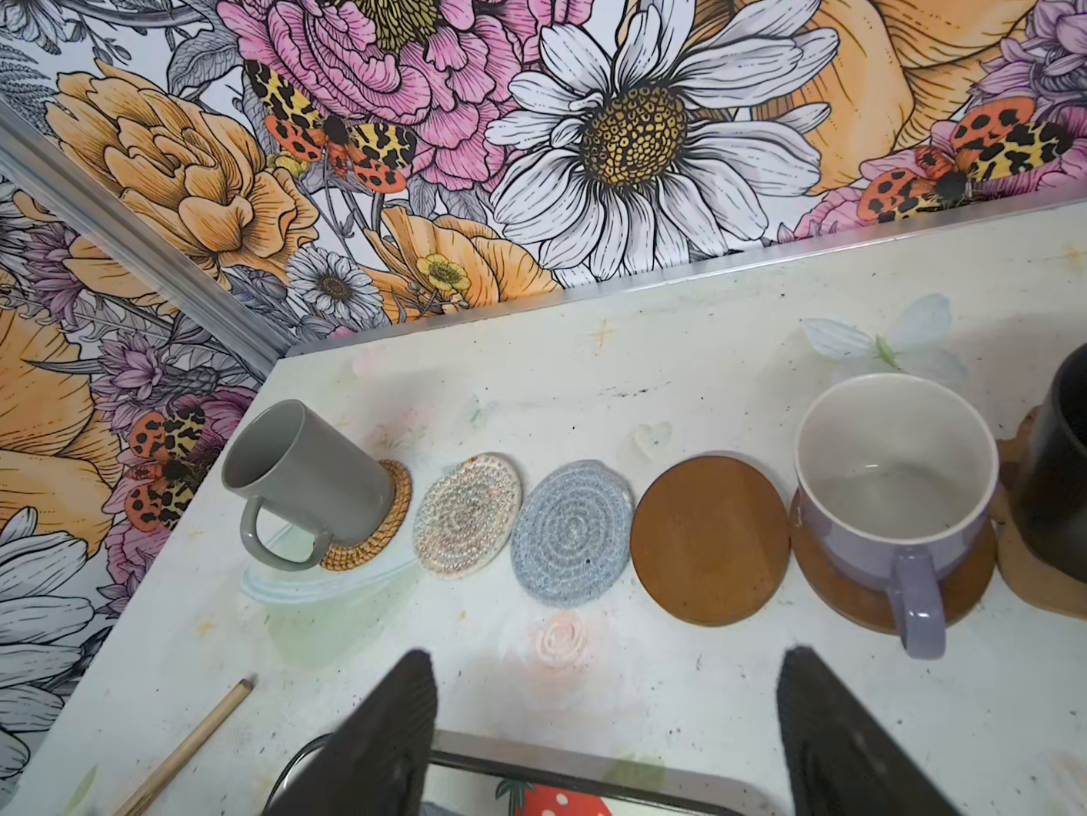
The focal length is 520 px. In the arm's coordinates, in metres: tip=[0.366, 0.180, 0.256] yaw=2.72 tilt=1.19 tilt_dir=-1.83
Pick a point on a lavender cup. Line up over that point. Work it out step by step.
Lavender cup: at (895, 445)
Where the gripper would land: (780, 784)
Gap right in the picture ~ 0.104 m
Gap up in the picture ~ 0.147 m
Picture right, in the arm's axes = (cos(yaw), sin(yaw)) = (cos(2.72), sin(2.72)) = (-0.912, 0.409)
Picture up, in the arm's axes = (-sin(yaw), cos(yaw)) = (-0.409, -0.912)
Move = gap right * picture right + gap up * picture up = 0.104 * (-0.912, 0.409) + 0.147 * (-0.409, -0.912) = (-0.155, -0.092) m
New position = tip + move = (0.366, 0.180) + (-0.155, -0.092) = (0.211, 0.088) m
Length of the move = sqrt((-0.155)**2 + (-0.092)**2) = 0.180 m
Lined up before moving (within 0.02 m)? 0.180 >= 0.02, so no
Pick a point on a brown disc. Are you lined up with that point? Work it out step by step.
Brown disc: at (710, 532)
Where the gripper would land: (780, 784)
Gap right in the picture ~ -0.017 m
Gap up in the picture ~ 0.129 m
Picture right, in the arm's axes = (cos(yaw), sin(yaw)) = (cos(2.72), sin(2.72)) = (-0.912, 0.409)
Picture up, in the arm's axes = (-sin(yaw), cos(yaw)) = (-0.409, -0.912)
Move = gap right * picture right + gap up * picture up = -0.017 * (-0.912, 0.409) + 0.129 * (-0.409, -0.912) = (-0.037, -0.125) m
New position = tip + move = (0.366, 0.180) + (-0.037, -0.125) = (0.329, 0.055) m
Length of the move = sqrt((-0.037)**2 + (-0.125)**2) = 0.130 m
Lined up (within 0.02 m)? 0.130 >= 0.02, so no
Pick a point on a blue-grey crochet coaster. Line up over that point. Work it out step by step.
Blue-grey crochet coaster: at (571, 535)
Where the gripper would land: (780, 784)
Gap right in the picture ~ -0.124 m
Gap up in the picture ~ 0.147 m
Picture right, in the arm's axes = (cos(yaw), sin(yaw)) = (cos(2.72), sin(2.72)) = (-0.912, 0.409)
Picture up, in the arm's axes = (-sin(yaw), cos(yaw)) = (-0.409, -0.912)
Move = gap right * picture right + gap up * picture up = -0.124 * (-0.912, 0.409) + 0.147 * (-0.409, -0.912) = (0.053, -0.185) m
New position = tip + move = (0.366, 0.180) + (0.053, -0.185) = (0.419, -0.005) m
Length of the move = sqrt(0.053**2 + (-0.185)**2) = 0.192 m
Lined up before moving (within 0.02 m)? 0.192 >= 0.02, so no
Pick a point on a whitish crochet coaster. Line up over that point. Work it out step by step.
Whitish crochet coaster: at (469, 506)
Where the gripper would land: (780, 784)
Gap right in the picture ~ -0.224 m
Gap up in the picture ~ 0.190 m
Picture right, in the arm's axes = (cos(yaw), sin(yaw)) = (cos(2.72), sin(2.72)) = (-0.912, 0.409)
Picture up, in the arm's axes = (-sin(yaw), cos(yaw)) = (-0.409, -0.912)
Move = gap right * picture right + gap up * picture up = -0.224 * (-0.912, 0.409) + 0.190 * (-0.409, -0.912) = (0.127, -0.265) m
New position = tip + move = (0.366, 0.180) + (0.127, -0.265) = (0.493, -0.085) m
Length of the move = sqrt(0.127**2 + (-0.265)**2) = 0.294 m
Lined up before moving (within 0.02 m)? 0.294 >= 0.02, so no
